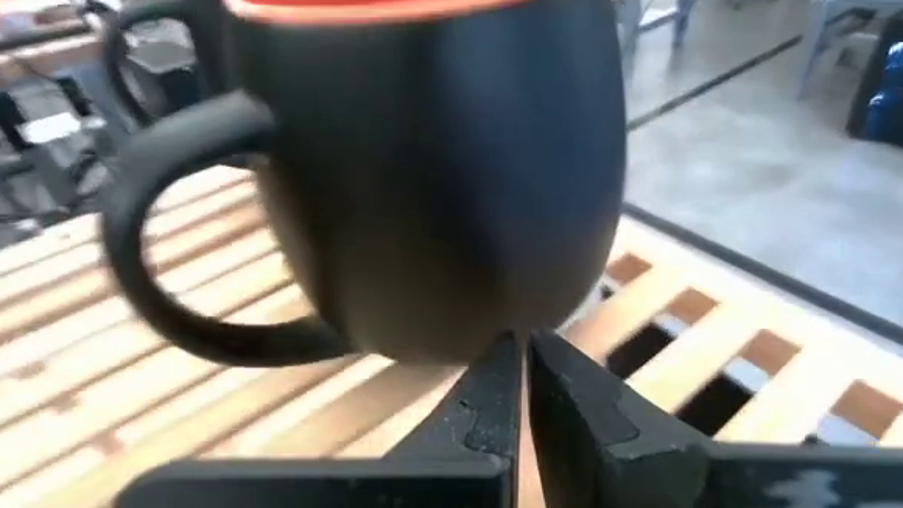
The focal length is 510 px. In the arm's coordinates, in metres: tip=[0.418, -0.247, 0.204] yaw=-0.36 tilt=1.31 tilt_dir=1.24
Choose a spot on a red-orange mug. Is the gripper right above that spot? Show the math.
Red-orange mug: at (436, 164)
Where the gripper would land: (526, 466)
Gap right in the image ~ -0.011 m
Gap up in the image ~ 0.012 m
Image right, in the arm's axes = (cos(yaw), sin(yaw)) = (cos(-0.36), sin(-0.36)) = (0.936, -0.352)
Image up, in the arm's axes = (-sin(yaw), cos(yaw)) = (0.352, 0.936)
Move = gap right * image right + gap up * image up = -0.011 * (0.936, -0.352) + 0.012 * (0.352, 0.936) = (-0.006, 0.015) m
Goal = tip + move = (0.418, -0.247) + (-0.006, 0.015) = (0.412, -0.232) m
Length of the move = sqrt((-0.006)**2 + 0.015**2) = 0.016 m
Lined up (within 0.02 m)? 0.016 < 0.02, so yes
